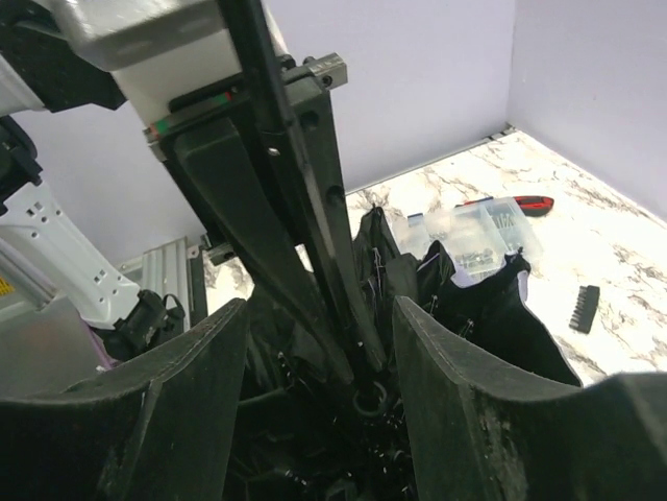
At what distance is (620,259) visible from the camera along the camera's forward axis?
58.7cm

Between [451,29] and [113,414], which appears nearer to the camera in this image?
[113,414]

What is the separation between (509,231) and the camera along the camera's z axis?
621 millimetres

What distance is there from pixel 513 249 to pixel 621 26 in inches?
13.54

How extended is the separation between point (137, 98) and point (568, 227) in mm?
677

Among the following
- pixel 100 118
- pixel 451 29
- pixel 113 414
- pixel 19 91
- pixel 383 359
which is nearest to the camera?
pixel 113 414

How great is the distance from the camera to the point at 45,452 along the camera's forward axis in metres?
0.051

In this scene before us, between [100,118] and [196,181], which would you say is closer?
[196,181]

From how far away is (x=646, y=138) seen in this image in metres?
0.595

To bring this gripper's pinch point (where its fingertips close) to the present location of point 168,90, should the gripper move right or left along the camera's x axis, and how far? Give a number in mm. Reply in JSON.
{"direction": "left", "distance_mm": 50}

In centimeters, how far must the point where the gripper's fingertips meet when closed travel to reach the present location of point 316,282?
2.4

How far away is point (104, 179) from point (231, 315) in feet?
2.391

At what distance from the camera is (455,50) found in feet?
2.521

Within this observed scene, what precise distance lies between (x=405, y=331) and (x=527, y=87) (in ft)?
2.771

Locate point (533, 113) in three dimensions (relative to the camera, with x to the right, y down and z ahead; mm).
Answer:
(396, -280, 816)

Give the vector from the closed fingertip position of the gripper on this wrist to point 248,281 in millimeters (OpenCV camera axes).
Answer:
(-149, 31, 577)

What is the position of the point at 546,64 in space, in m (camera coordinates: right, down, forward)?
(0.379, -0.339, 0.729)

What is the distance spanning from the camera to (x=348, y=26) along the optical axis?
68.3cm

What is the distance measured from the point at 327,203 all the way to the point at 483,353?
8.9cm

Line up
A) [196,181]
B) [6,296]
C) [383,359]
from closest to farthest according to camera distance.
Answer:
[196,181], [383,359], [6,296]

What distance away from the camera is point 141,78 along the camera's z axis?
12.9cm

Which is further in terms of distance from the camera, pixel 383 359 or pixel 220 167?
pixel 383 359

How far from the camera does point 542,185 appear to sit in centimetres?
72.9

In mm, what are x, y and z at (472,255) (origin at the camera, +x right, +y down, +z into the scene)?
(213, 4, 640)

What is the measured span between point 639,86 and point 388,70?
392mm

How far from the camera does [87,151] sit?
68.9 centimetres

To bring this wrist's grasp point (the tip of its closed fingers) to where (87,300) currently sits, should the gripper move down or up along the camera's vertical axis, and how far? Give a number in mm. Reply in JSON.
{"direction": "down", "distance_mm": 37}
